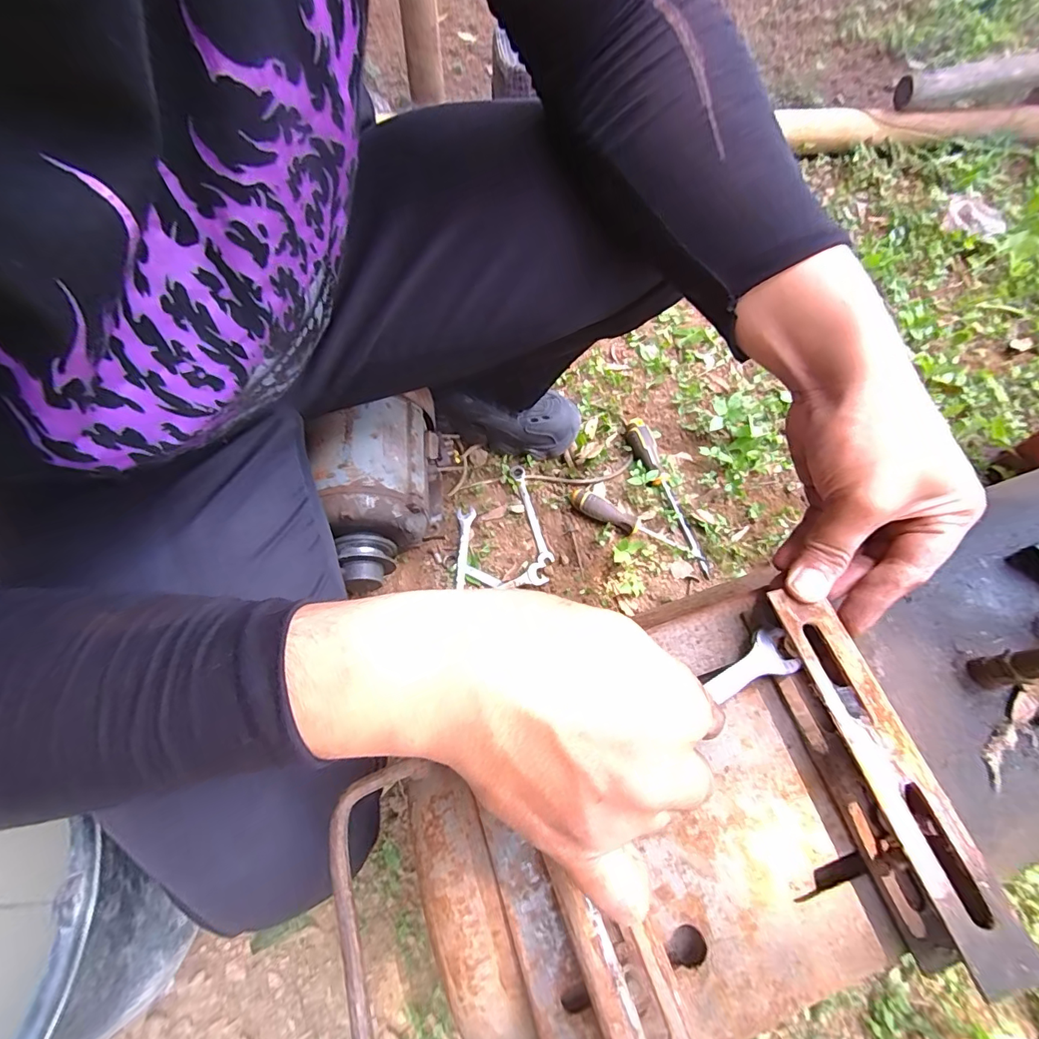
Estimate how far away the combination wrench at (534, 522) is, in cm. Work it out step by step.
Edges: (522, 466), (539, 567)
True size parallel to the image plane ≈ 14.4 cm
Size in pixels = √((539 - 522)² + (567 - 466)²) = 102 px
Focal length ≈ 480 px
Depth = focal length · true size / size in pixels = 480 · 14.4 / 102 = 67.8 cm
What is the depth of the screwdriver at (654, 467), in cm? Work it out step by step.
Edges: (629, 420), (710, 578)
True size parallel to the image plane ≈ 25.0 cm
Size in pixels = √((710 - 629)² + (578 - 420)²) = 178 px
Depth = focal length · true size / size in pixels = 480 · 25.0 / 178 = 67.4 cm
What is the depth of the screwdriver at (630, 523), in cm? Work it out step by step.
Edges: (569, 494), (687, 551)
True size parallel to the image plane ≈ 17.9 cm
Size in pixels = √((687 - 569)² + (551 - 494)²) = 131 px
Depth = focal length · true size / size in pixels = 480 · 17.9 / 131 = 65.6 cm
